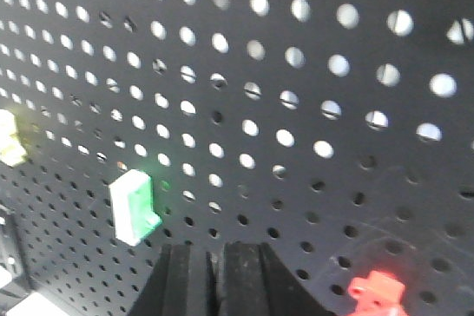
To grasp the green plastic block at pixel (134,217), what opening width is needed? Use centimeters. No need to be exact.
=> 2
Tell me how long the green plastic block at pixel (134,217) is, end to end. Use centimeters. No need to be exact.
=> 4
